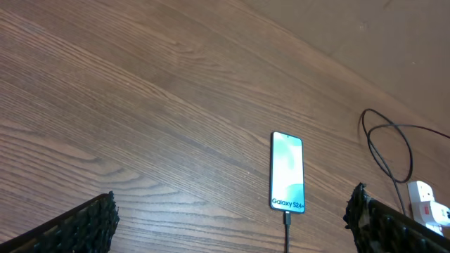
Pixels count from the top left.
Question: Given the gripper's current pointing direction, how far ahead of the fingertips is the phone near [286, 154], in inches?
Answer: 12.8 inches

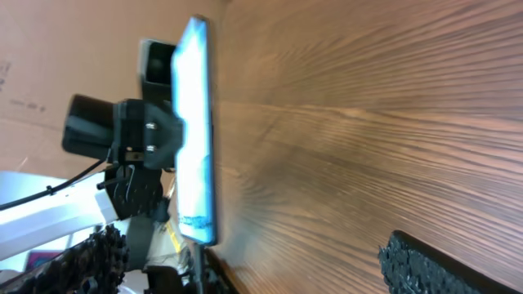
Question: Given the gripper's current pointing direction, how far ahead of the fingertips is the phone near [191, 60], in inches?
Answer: 5.0 inches

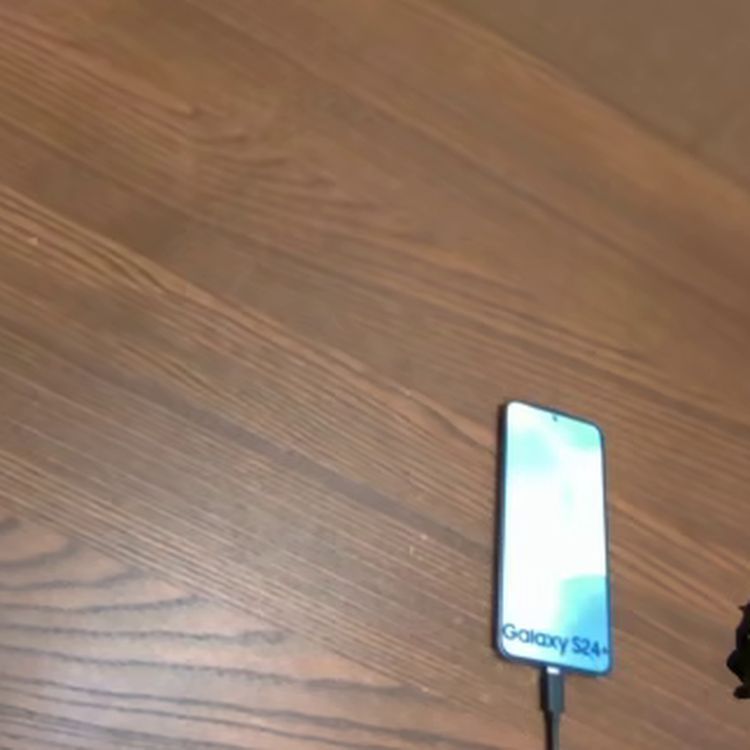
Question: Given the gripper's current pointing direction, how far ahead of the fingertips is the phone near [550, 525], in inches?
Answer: 11.6 inches

